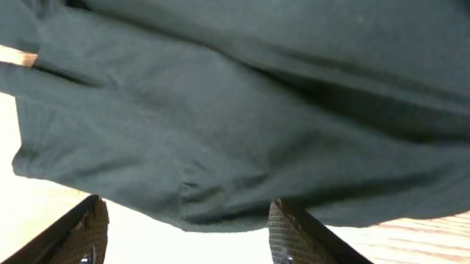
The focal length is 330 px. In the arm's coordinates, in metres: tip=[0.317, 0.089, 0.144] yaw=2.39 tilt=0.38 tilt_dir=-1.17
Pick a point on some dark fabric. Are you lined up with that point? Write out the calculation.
Dark fabric: at (275, 47)
Spot straight below the gripper: (263, 86)
Error right in the picture: about 0.006 m
Error up in the picture: about 0.027 m
Picture right, in the arm's axes = (cos(yaw), sin(yaw)) = (cos(2.39), sin(2.39)) = (-0.731, 0.683)
Picture up, in the arm's axes = (-sin(yaw), cos(yaw)) = (-0.683, -0.731)
Move = error right * picture right + error up * picture up = 0.006 * (-0.731, 0.683) + 0.027 * (-0.683, -0.731) = (-0.023, -0.016) m
New position = tip + move = (0.317, 0.089) + (-0.023, -0.016) = (0.294, 0.073) m
Length of the move = sqrt((-0.023)^2 + (-0.016)^2) = 0.028 m
Lined up (within 0.02 m)? 0.028 >= 0.02, so no
